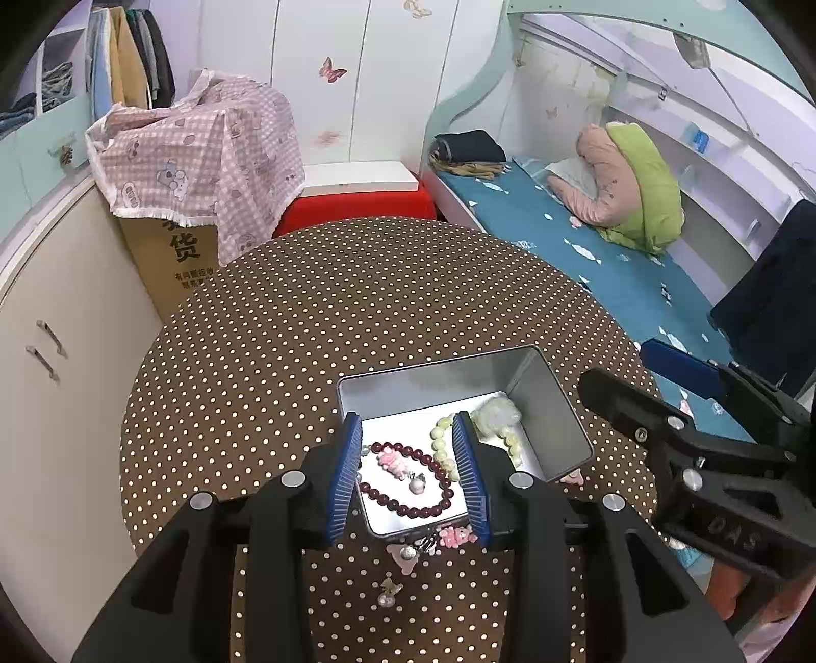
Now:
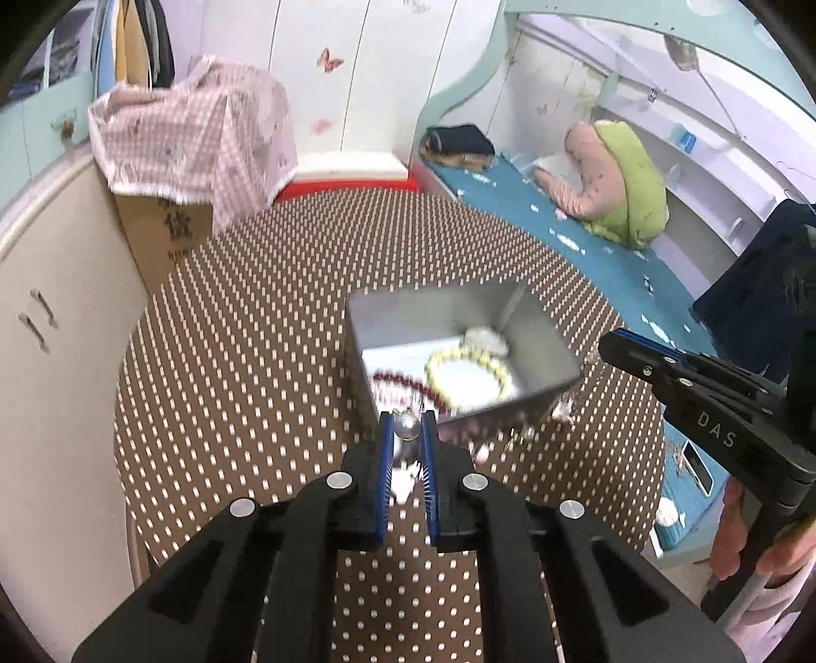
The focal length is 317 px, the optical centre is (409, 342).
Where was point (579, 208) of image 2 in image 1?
[594, 215]
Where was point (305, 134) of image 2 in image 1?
[311, 147]
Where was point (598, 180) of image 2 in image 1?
[613, 185]
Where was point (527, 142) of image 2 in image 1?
[538, 146]
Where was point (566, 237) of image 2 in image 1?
[581, 247]
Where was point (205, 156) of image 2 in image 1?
[206, 178]
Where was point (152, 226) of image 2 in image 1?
[158, 248]
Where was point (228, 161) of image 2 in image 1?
[230, 183]
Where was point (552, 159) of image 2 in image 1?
[565, 164]
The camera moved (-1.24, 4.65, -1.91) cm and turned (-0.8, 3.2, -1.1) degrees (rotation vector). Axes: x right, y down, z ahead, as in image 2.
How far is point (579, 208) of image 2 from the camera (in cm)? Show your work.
In image 1: (594, 215)
Lens distortion: too large to triangulate
Depth: about 124.2 cm
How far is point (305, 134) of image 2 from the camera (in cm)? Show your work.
In image 1: (311, 147)
Lens distortion: too large to triangulate
Depth: about 128.0 cm
